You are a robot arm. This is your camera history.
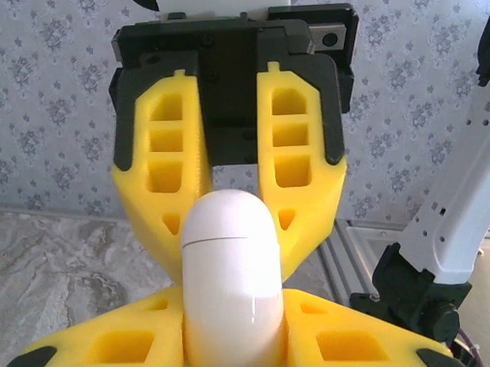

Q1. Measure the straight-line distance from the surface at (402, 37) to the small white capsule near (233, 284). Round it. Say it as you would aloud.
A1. Sixty-six centimetres.

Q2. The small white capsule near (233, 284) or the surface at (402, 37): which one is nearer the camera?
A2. The small white capsule near (233, 284).

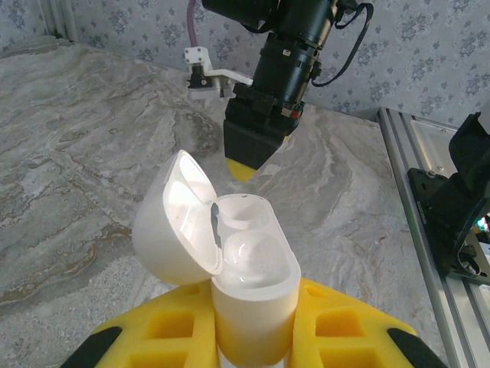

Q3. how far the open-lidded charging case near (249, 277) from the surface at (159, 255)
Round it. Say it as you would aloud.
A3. Two centimetres.

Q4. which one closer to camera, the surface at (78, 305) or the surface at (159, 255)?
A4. The surface at (159, 255).

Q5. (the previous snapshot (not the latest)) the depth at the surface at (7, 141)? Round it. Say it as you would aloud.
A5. Sixty-seven centimetres.

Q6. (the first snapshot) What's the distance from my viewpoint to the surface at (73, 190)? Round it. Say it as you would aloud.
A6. Seventy-two centimetres.

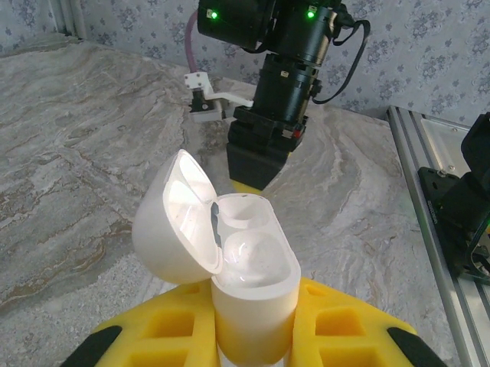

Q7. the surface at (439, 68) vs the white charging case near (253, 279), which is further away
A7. The surface at (439, 68).

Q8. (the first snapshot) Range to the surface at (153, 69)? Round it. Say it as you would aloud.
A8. Thirteen centimetres.

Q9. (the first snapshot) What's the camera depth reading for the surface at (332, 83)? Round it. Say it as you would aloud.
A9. Twelve centimetres.

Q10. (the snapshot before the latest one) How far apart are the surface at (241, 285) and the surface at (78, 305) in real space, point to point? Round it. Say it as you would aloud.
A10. Twenty-six centimetres.

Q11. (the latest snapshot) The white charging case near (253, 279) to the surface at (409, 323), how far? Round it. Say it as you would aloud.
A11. Thirty-one centimetres.

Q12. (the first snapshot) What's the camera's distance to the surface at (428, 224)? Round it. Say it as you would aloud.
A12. Forty centimetres.

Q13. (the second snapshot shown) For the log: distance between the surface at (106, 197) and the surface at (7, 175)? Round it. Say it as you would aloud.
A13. Eleven centimetres.

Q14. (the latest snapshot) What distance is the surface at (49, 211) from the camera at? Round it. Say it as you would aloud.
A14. Thirty-one centimetres.

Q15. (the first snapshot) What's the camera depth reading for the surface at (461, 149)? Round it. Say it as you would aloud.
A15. Thirty-seven centimetres.

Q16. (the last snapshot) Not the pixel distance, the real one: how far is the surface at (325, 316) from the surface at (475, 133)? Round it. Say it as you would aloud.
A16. Forty centimetres.

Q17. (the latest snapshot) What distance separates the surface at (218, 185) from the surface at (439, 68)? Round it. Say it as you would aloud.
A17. Fifty-two centimetres.

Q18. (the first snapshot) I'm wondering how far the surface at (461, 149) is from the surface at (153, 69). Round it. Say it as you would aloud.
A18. Thirty-four centimetres.

